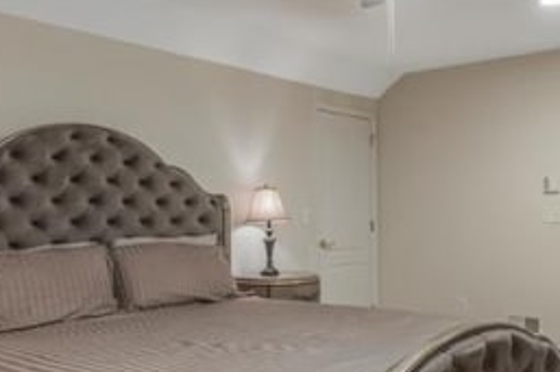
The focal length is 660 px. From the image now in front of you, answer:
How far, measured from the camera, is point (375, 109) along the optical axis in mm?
6115

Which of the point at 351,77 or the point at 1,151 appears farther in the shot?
the point at 351,77

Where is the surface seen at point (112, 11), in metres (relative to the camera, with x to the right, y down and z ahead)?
(-0.96, -1.00, 3.84)

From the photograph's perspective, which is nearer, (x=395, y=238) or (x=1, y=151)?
(x=1, y=151)

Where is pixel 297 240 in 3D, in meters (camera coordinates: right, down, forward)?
(0.14, 0.43, 5.18)

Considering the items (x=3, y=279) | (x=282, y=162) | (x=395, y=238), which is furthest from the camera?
(x=395, y=238)

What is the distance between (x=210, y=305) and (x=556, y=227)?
2.99 m

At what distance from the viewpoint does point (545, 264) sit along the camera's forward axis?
203 inches

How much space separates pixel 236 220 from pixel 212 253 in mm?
805

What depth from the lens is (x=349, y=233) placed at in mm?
5774

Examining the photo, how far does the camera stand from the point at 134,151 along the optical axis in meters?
3.90

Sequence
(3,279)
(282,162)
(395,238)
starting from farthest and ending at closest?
(395,238), (282,162), (3,279)

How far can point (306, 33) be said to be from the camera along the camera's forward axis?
4701 millimetres

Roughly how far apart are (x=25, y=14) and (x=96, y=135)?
733 mm

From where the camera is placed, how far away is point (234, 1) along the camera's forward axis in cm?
399

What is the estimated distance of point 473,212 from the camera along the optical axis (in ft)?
18.1

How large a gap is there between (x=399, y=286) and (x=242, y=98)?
2.34 metres

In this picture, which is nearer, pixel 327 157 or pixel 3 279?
pixel 3 279

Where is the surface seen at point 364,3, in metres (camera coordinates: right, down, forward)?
(0.40, -0.85, 3.12)

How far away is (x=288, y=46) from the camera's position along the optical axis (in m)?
4.95

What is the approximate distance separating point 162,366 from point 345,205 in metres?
3.78

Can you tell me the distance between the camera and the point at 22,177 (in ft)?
11.0

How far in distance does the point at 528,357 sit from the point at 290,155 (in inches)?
114
